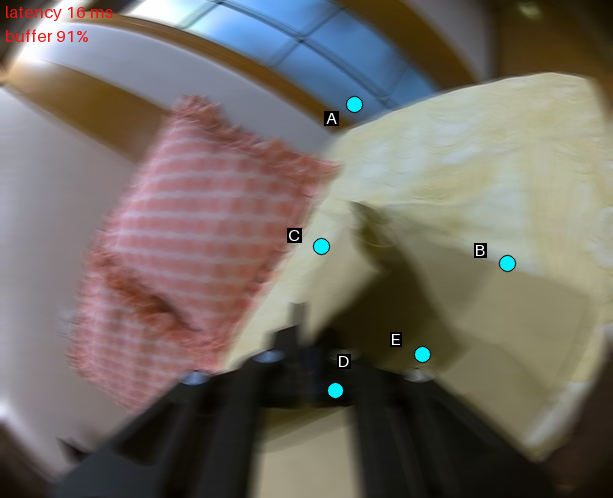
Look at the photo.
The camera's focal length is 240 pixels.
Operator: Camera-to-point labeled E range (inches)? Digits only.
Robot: 4.3
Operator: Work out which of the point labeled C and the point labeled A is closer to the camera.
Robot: point labeled C
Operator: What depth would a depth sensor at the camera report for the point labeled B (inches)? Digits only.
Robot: 3.4
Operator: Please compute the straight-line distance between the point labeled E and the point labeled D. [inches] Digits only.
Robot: 2.8
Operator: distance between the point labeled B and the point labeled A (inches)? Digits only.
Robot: 44.7
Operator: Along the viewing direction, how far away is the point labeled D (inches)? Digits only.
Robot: 2.5
